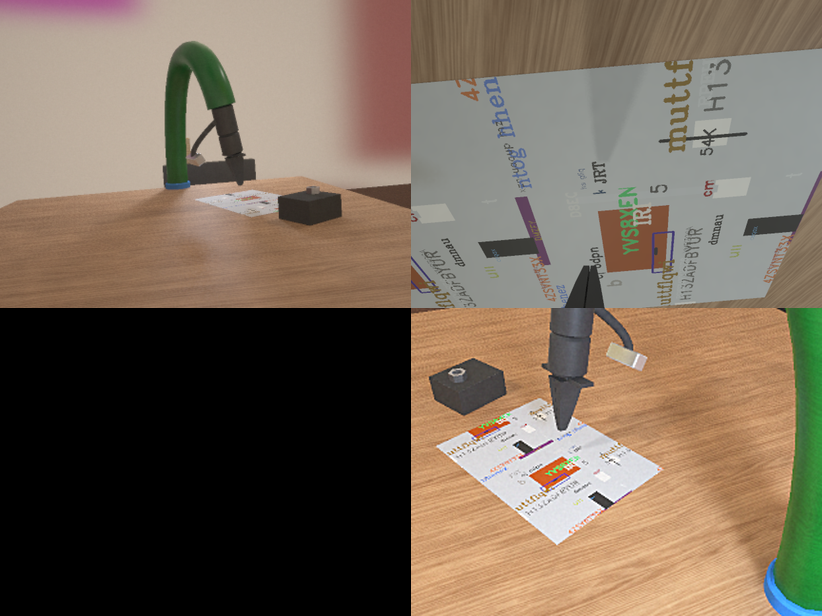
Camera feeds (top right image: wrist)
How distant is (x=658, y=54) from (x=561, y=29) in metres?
0.04

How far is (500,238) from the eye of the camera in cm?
17.2

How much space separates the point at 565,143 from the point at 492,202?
61 mm

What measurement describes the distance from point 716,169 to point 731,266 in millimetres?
99

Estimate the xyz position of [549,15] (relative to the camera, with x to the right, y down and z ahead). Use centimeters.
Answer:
(-2.6, -5.3, 10.2)

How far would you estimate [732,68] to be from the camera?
0.12m

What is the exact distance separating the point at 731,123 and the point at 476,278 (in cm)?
20.3

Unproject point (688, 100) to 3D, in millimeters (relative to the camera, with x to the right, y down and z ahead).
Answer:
(34, -25, 125)

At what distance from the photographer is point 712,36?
110 mm

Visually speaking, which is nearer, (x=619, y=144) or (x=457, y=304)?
(x=619, y=144)

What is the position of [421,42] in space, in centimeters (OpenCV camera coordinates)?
(-7.7, -4.4, 10.5)

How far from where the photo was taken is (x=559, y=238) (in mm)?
176

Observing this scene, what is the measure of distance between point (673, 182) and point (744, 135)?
45 millimetres

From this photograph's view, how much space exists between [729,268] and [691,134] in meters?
0.13

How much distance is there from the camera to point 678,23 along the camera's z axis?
0.11 metres

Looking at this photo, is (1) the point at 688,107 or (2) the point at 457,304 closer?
(1) the point at 688,107

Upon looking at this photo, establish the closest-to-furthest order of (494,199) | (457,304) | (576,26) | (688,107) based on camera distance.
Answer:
(576,26), (688,107), (494,199), (457,304)

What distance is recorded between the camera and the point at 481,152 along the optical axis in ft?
0.44

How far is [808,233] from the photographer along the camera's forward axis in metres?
0.19

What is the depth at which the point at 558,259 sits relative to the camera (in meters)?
0.19

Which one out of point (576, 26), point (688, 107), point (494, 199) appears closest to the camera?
point (576, 26)

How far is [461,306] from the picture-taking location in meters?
0.22
